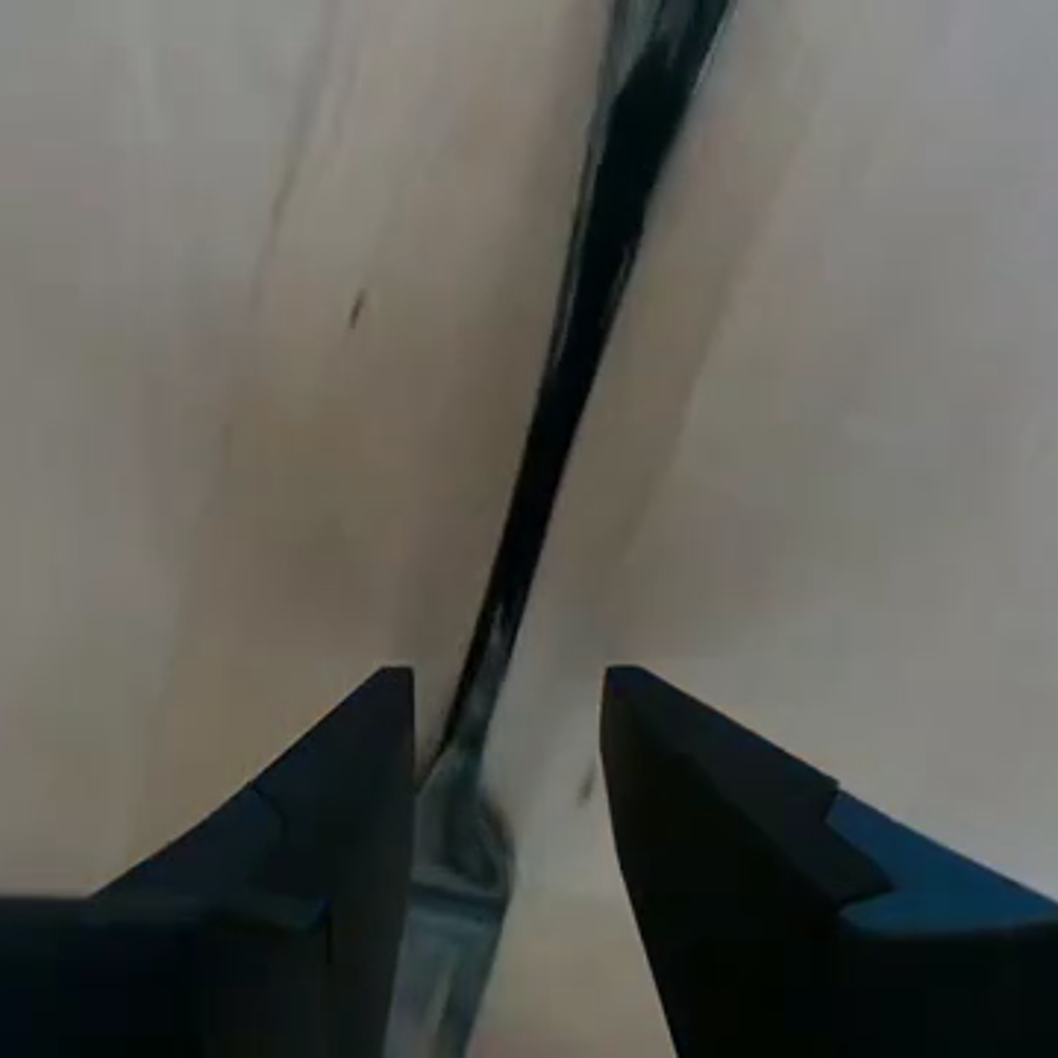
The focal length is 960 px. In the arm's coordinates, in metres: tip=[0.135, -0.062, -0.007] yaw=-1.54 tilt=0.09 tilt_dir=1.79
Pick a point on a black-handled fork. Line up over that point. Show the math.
Black-handled fork: at (571, 412)
Going straight down, the gripper lands at: (504, 667)
Gap right in the picture ~ 0.006 m
Gap up in the picture ~ 0.033 m
Picture right, in the arm's axes = (cos(yaw), sin(yaw)) = (cos(-1.54), sin(-1.54)) = (0.031, -1.000)
Picture up, in the arm's axes = (-sin(yaw), cos(yaw)) = (1.000, 0.031)
Move = gap right * picture right + gap up * picture up = 0.006 * (0.031, -1.000) + 0.033 * (1.000, 0.031) = (0.033, -0.005) m
Goal = tip + move = (0.135, -0.062) + (0.033, -0.005) = (0.168, -0.067) m
Length of the move = sqrt(0.033**2 + (-0.005)**2) = 0.033 m
Lined up before the move (within 0.02 m)? 0.033 >= 0.02, so no
